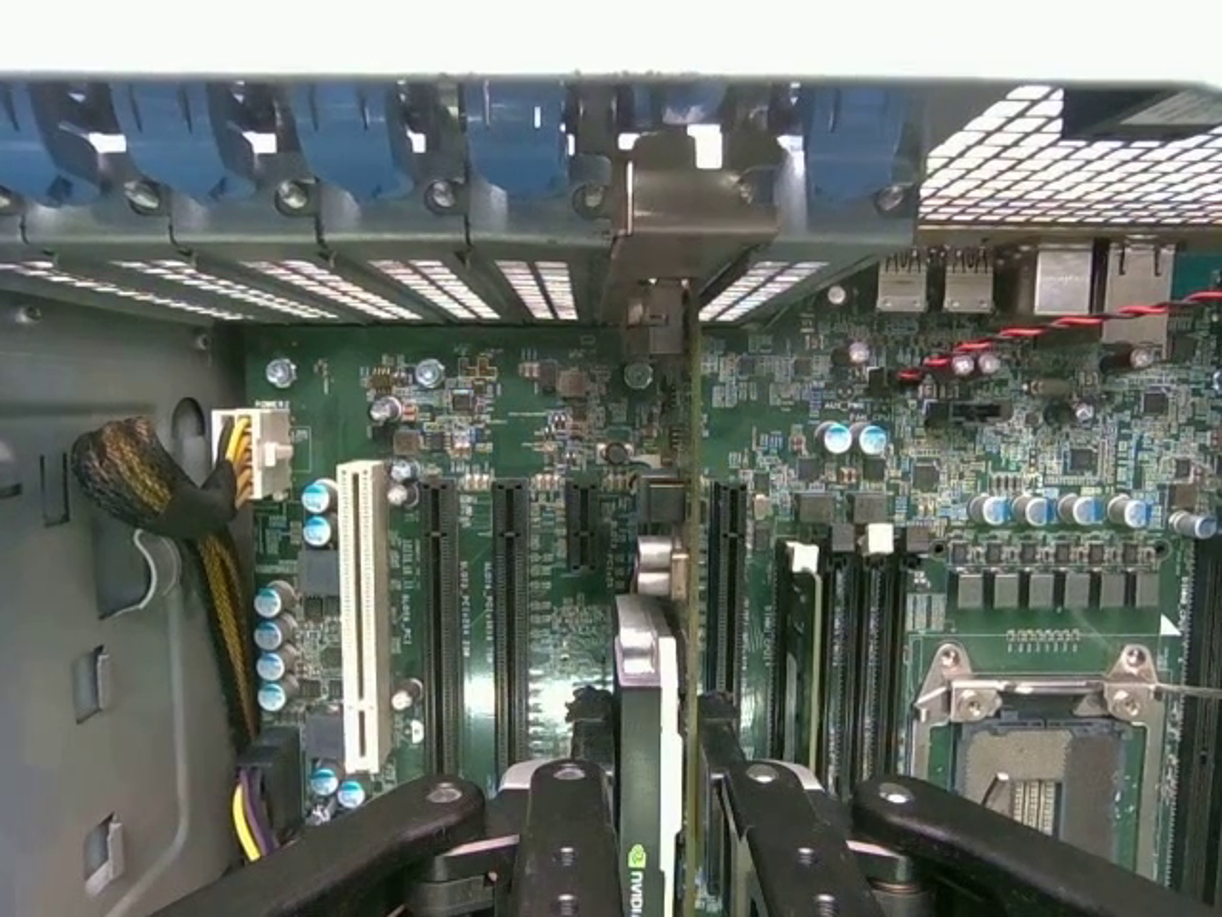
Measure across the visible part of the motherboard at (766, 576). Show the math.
Real size ≈ 27.4 cm
Opposite edges: (257, 555), (1191, 595)
Apparent size = √((1191 - 257)² + (595 - 555)²) = 935 px
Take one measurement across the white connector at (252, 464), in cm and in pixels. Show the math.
Real size ≈ 2.2 cm
Opposite edges: (252, 409), (252, 497)
Apparent size = 497 - 409 = 88 px
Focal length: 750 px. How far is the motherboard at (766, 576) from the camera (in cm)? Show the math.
Depth = focal length · real size / apparent size = 750 · 27.4 / 935 = 22.0 cm
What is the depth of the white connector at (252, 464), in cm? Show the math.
Depth = focal length · real size / apparent size = 750 · 2.2 / 88 = 18.8 cm
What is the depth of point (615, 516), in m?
0.21
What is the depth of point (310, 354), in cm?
21.0
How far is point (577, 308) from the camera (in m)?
0.18
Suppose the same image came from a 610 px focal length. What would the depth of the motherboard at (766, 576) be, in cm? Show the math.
Depth = focal length · real size / apparent size = 610 · 27.4 / 935 = 17.9 cm
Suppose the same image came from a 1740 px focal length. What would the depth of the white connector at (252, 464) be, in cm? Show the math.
Depth = focal length · real size / apparent size = 1740 · 2.2 / 88 = 43.5 cm
